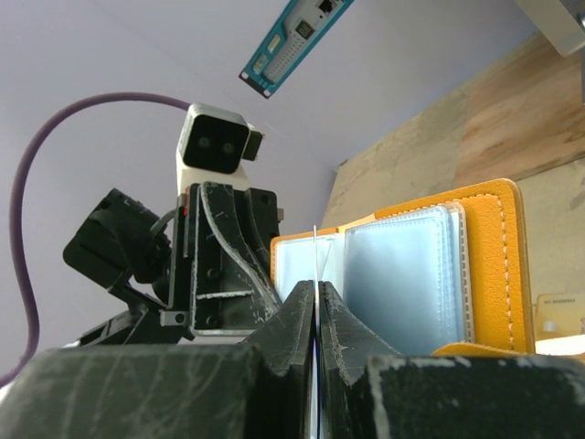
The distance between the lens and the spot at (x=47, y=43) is 75.3 centimetres.
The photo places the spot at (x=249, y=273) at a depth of 22.1 centimetres.
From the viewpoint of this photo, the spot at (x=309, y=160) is 98.4 centimetres away.
